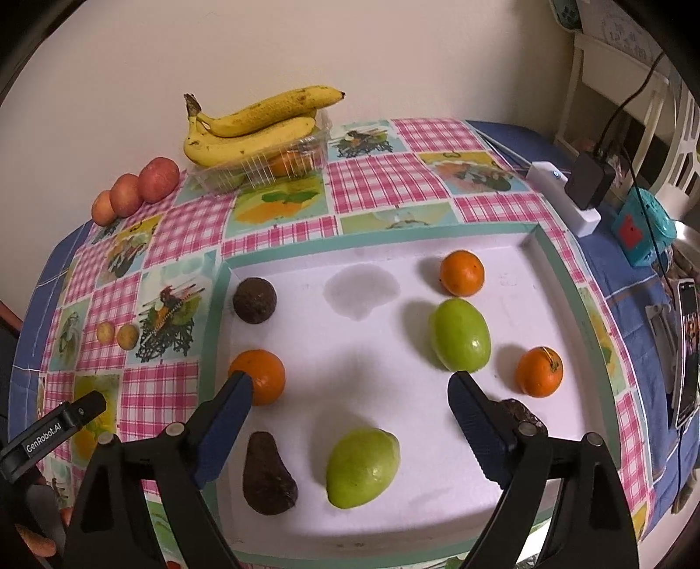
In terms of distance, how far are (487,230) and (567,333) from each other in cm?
11.7

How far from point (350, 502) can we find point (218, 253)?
0.249 metres

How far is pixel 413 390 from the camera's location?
170 mm

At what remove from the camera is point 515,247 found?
221 mm

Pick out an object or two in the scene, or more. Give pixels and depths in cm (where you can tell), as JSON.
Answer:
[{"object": "clear box", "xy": [263, 169]}, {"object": "white tray", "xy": [565, 280], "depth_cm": 17.5}]

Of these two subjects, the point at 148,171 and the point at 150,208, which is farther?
the point at 150,208

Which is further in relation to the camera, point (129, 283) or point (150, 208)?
point (150, 208)

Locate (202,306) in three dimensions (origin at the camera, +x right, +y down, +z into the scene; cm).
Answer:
(-13.8, 0.6, 22.7)

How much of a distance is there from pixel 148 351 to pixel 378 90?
0.484m

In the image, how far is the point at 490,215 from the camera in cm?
24.0

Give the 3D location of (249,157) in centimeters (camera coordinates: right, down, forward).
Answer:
(-11.3, -16.3, 25.9)

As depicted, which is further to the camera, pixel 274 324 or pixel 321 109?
pixel 321 109

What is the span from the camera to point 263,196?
0.968ft

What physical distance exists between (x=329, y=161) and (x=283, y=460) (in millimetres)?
343

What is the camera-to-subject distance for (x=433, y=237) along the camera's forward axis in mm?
213

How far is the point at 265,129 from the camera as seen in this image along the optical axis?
28.2cm

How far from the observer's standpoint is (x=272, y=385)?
159 millimetres

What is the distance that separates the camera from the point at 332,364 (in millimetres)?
186
